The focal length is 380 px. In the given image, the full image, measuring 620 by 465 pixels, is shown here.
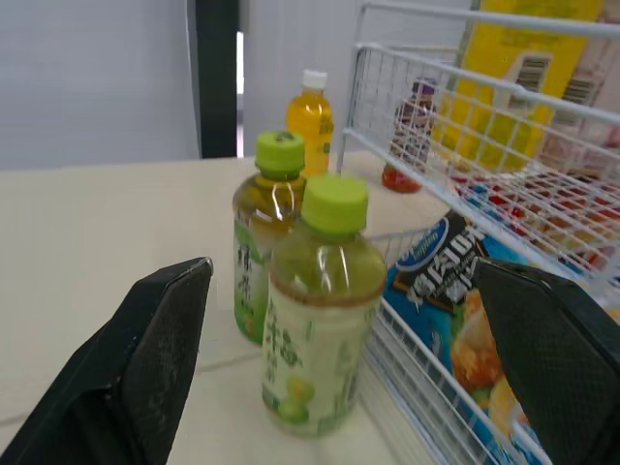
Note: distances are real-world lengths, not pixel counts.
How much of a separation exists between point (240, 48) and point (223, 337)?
563mm

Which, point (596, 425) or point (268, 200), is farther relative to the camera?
point (268, 200)

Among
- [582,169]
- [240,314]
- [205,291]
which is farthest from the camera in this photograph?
[240,314]

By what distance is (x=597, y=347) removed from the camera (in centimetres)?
6.1

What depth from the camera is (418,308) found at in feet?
0.893

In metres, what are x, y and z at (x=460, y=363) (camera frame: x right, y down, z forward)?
(0.091, 0.081, 0.236)

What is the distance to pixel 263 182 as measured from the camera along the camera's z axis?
241mm

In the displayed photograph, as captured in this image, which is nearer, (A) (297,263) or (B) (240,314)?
(A) (297,263)

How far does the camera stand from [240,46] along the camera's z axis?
67.4 centimetres

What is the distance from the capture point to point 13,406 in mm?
233

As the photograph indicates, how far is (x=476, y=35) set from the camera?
0.194 m

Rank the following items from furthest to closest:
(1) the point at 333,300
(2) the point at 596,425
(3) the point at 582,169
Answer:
(3) the point at 582,169 → (1) the point at 333,300 → (2) the point at 596,425

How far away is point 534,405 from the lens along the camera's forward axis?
0.076 metres

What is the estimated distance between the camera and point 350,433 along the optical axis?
0.811ft

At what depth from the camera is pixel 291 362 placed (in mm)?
208

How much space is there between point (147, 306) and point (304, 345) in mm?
137

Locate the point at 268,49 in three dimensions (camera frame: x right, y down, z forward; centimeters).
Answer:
(-8.2, -33.7, 69.5)

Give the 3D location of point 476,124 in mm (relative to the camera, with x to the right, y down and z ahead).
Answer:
(91, -61, 213)

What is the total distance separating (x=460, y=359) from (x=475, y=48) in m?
0.179

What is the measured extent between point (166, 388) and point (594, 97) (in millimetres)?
255

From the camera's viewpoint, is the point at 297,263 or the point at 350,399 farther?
the point at 350,399

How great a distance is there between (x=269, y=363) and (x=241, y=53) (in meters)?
0.618

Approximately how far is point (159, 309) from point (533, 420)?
0.077 meters
